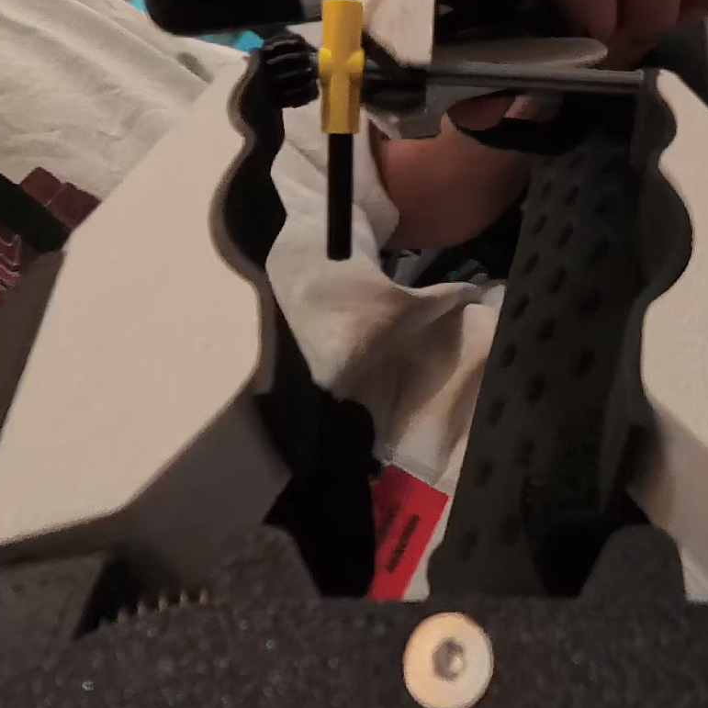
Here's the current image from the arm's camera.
Which one is deeper in the image, the spot at pixel 696,641 or the spot at pixel 70,342? Format: JSON
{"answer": "spot at pixel 70,342"}
For my depth test, please say which of the spot at pixel 418,42 and the spot at pixel 623,111 is the farther object. Format: JSON
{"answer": "spot at pixel 623,111"}
Which is nearer in depth, the spot at pixel 411,194 or the spot at pixel 247,505? Format: JSON
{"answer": "spot at pixel 247,505"}
